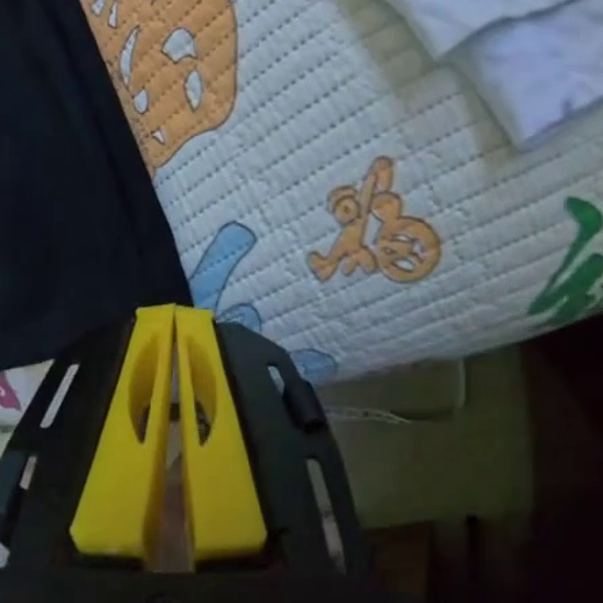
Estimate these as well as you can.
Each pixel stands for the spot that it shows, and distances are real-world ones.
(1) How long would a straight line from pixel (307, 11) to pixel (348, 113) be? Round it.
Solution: 0.04 meters.
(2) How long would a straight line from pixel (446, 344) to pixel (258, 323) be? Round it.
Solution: 0.09 meters.
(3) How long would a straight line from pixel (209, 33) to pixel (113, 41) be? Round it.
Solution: 0.05 meters.
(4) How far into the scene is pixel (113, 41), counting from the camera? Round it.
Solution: 0.15 meters.
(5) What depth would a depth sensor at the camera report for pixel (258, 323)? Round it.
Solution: 0.17 meters.
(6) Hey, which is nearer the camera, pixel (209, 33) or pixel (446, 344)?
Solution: Pixel (209, 33).
